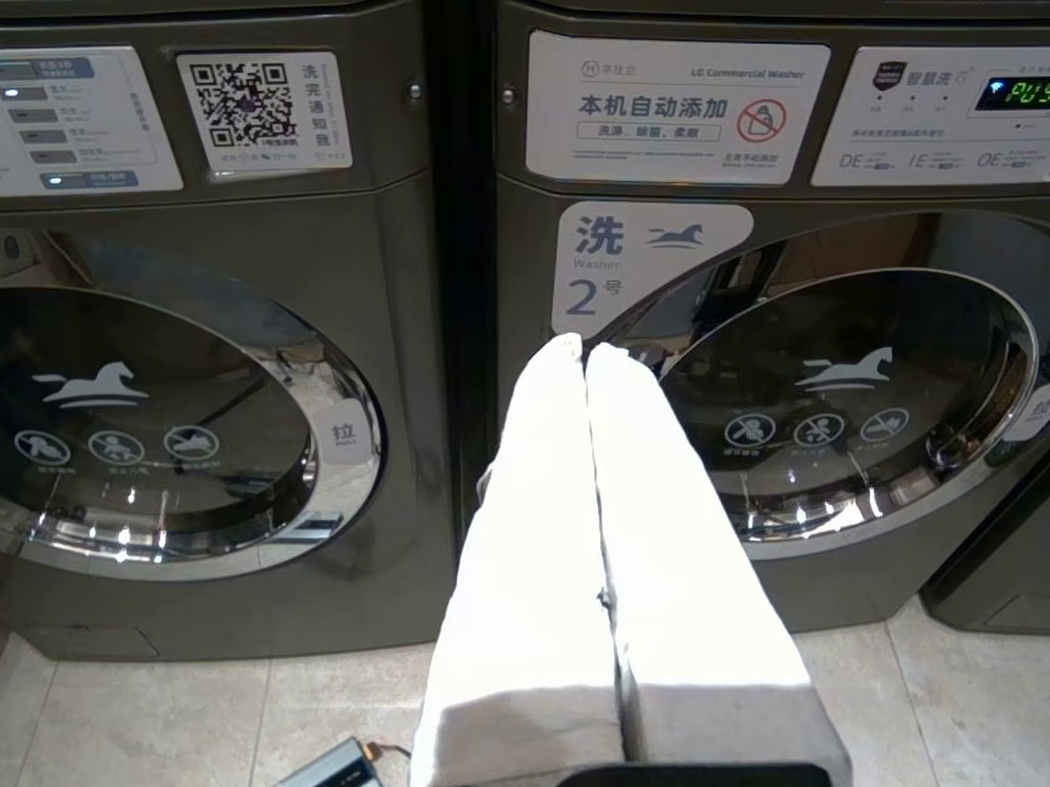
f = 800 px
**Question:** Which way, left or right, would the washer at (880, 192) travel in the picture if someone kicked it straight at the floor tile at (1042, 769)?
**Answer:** Right

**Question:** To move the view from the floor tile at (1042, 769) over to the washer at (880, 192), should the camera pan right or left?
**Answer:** Left

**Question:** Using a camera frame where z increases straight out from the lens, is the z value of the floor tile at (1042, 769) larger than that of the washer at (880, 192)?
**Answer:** Yes

